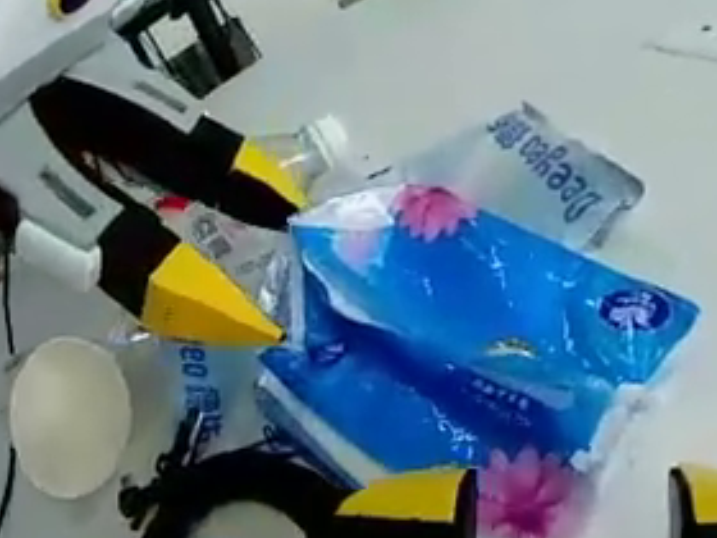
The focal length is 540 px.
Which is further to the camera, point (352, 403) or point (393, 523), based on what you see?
point (352, 403)

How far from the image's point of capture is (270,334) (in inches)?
6.98

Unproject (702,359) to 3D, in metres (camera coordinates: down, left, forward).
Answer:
(0.031, -0.105, 0.143)

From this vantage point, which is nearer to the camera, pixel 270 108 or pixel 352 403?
pixel 352 403

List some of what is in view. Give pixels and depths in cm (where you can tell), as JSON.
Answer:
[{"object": "white paper cup", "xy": [67, 411]}, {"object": "blue floral tissue pack", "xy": [482, 301], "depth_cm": 17.0}, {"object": "black cable coil", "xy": [188, 526]}]

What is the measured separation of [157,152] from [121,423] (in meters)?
0.131

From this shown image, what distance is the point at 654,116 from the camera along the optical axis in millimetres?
236

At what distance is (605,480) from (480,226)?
10.0cm

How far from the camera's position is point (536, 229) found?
0.195 metres

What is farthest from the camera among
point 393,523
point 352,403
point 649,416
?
point 352,403

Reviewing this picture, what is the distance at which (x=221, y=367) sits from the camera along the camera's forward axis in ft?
0.783

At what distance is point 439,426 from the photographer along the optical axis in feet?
0.504

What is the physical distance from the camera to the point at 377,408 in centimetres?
16.9

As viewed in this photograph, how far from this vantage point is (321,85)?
17.93 inches

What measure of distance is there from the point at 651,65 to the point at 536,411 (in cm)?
25.1

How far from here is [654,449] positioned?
13.4cm

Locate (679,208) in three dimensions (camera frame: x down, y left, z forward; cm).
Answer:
(-2.4, -12.7, 18.8)

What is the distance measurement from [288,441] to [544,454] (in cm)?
9.9
